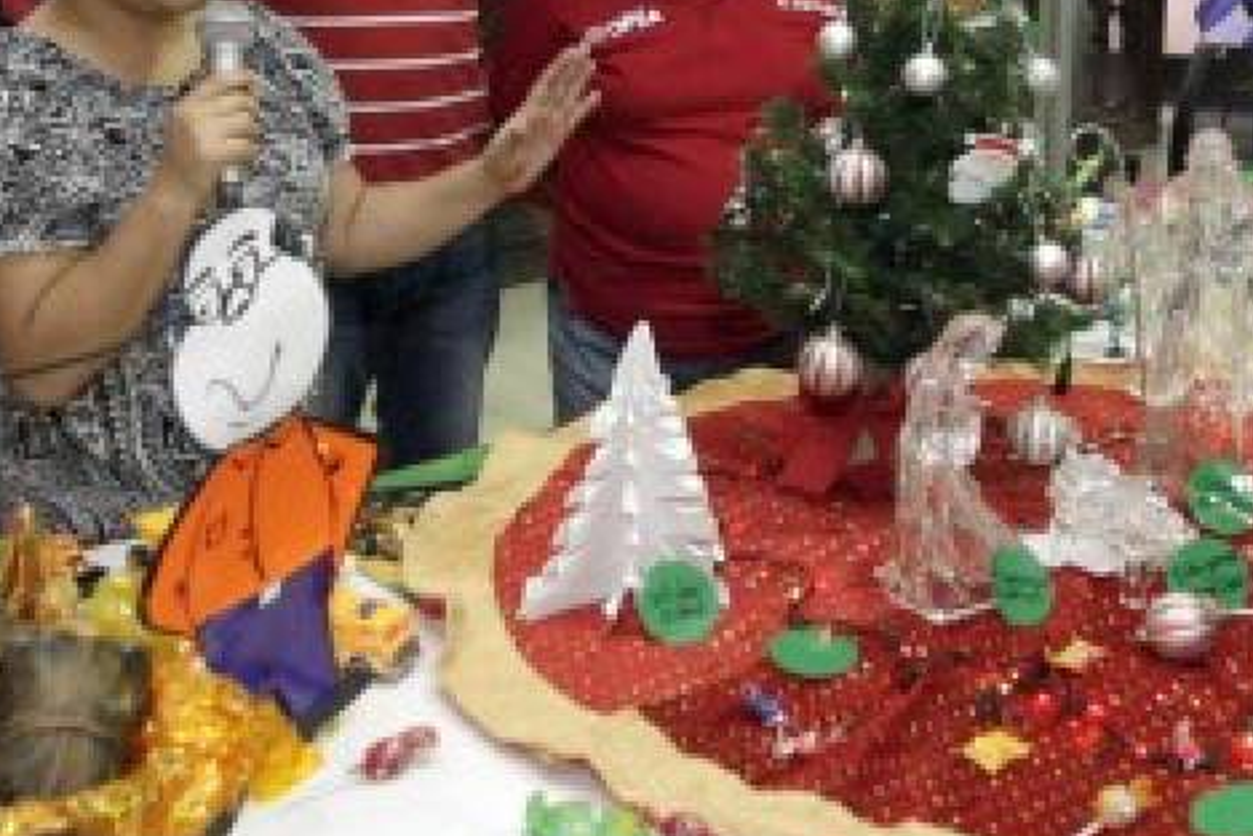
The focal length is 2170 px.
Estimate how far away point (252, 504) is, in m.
1.552
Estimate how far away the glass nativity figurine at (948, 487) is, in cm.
179.0
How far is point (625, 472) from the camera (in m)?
1.769
